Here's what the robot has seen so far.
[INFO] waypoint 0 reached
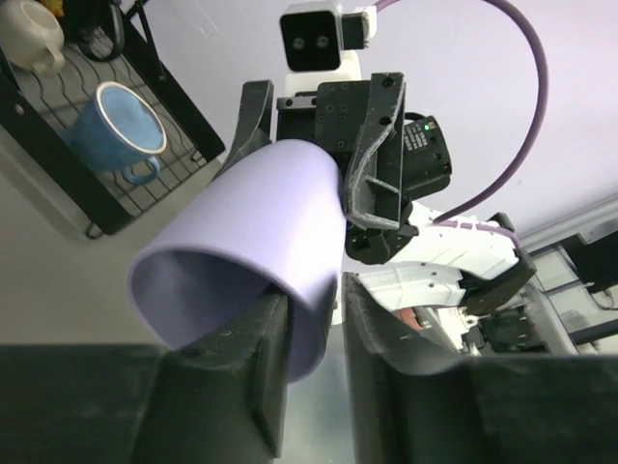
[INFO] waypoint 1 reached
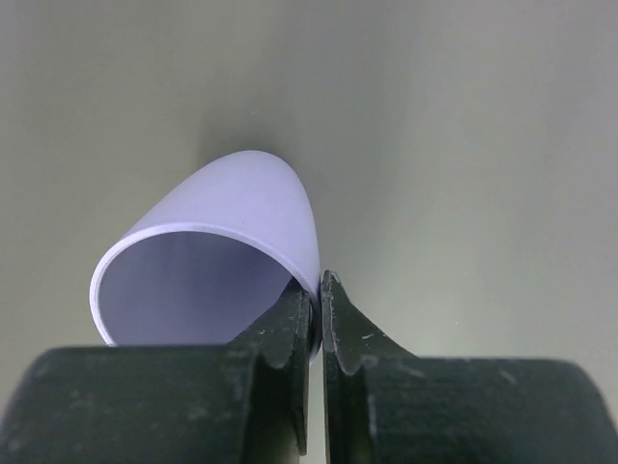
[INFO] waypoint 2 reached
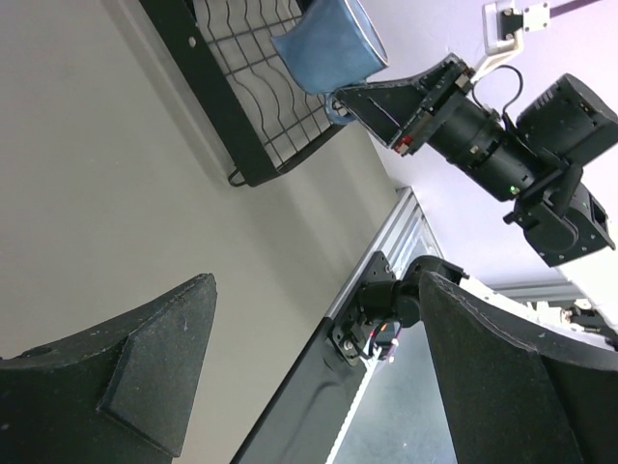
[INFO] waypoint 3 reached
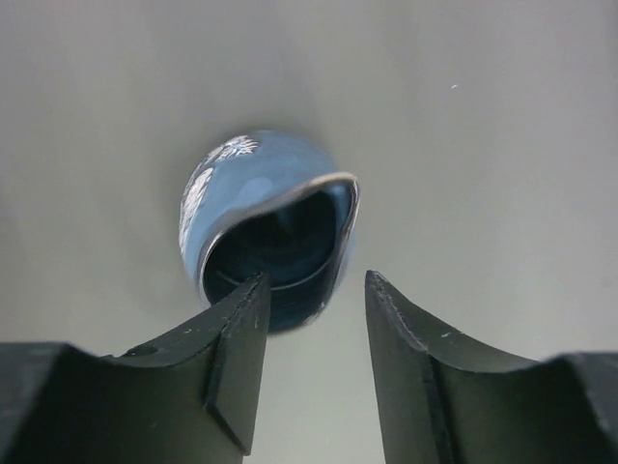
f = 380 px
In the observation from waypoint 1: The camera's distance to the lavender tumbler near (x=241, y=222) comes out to 11.9 cm.
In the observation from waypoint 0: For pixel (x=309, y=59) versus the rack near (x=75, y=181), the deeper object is the rack near (x=75, y=181).
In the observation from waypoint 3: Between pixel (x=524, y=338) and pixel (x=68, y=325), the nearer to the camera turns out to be pixel (x=68, y=325).
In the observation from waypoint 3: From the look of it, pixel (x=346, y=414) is 24.6 cm from the camera.
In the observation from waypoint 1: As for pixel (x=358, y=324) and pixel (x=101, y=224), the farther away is pixel (x=101, y=224).
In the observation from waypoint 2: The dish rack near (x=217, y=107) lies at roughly 39.2 cm from the camera.
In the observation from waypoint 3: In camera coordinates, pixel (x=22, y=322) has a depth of 20.6 cm.
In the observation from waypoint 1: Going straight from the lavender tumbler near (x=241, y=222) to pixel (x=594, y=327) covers 24.3 cm.
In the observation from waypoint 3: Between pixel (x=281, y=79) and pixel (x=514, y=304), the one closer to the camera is pixel (x=281, y=79).
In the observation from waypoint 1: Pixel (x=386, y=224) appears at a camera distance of 22.9 cm.
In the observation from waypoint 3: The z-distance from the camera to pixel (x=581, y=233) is 25.7 cm.
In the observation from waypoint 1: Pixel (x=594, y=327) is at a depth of 23.8 cm.
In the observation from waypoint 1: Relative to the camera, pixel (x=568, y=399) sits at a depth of 3.1 cm.
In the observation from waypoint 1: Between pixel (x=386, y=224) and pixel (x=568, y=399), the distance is 20.1 cm.
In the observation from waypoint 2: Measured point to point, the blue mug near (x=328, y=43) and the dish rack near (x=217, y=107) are 13.1 cm apart.
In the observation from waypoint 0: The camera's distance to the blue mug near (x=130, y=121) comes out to 44.3 cm.
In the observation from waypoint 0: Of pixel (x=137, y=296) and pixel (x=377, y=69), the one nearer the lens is pixel (x=137, y=296).
